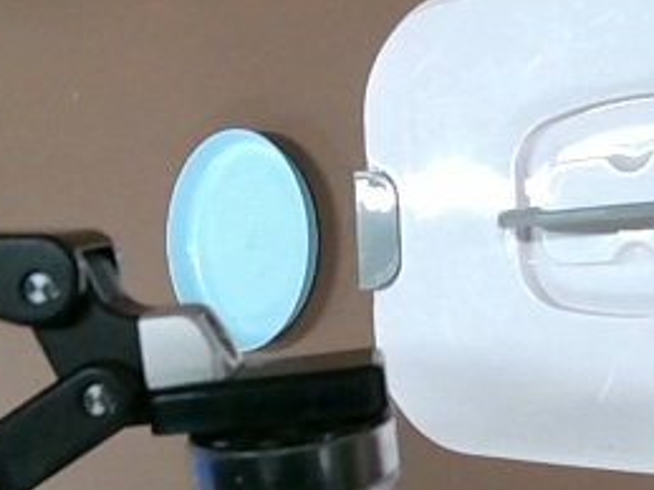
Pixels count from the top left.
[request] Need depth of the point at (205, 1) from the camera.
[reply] 888 millimeters
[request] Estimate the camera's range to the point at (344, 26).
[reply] 765 millimeters
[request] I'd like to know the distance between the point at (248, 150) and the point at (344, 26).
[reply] 131 millimeters
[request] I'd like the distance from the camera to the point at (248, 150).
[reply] 819 millimeters
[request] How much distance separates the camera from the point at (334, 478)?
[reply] 168 millimeters
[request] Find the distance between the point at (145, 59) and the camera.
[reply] 956 millimeters
